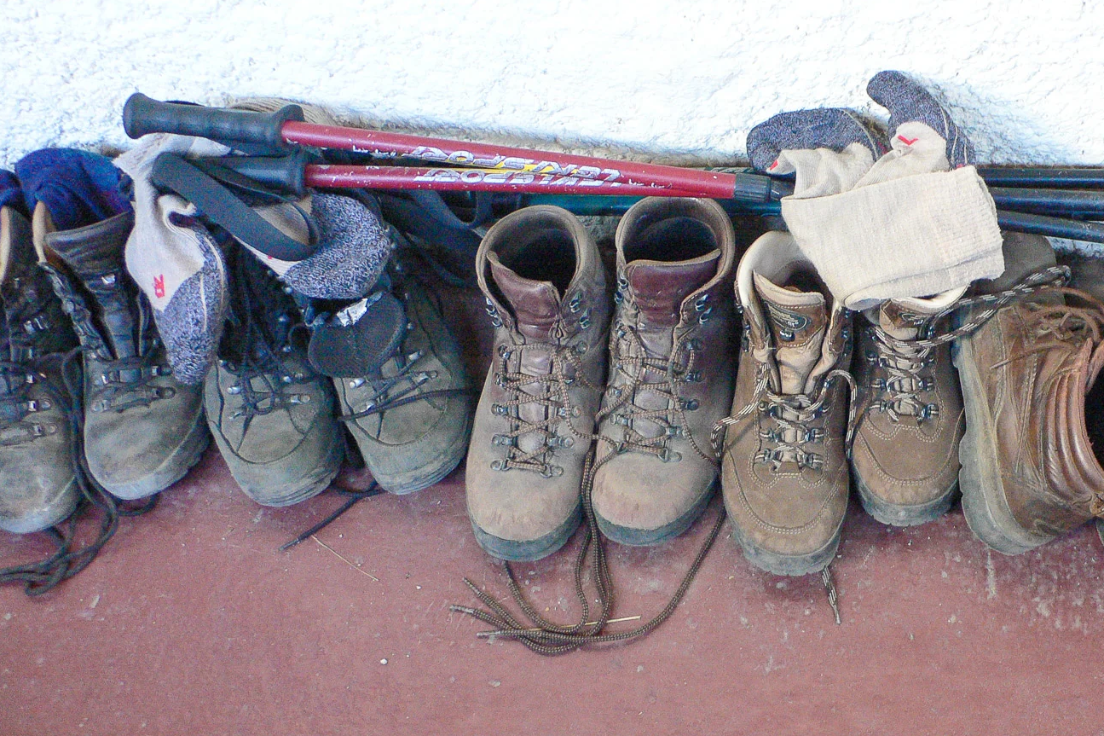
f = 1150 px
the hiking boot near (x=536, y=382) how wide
About 101 mm.
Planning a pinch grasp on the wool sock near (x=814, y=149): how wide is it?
About 72 mm.
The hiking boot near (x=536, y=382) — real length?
About 315 mm.
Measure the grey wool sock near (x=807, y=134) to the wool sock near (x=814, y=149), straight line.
About 18 mm.
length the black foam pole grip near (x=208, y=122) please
About 146 mm.
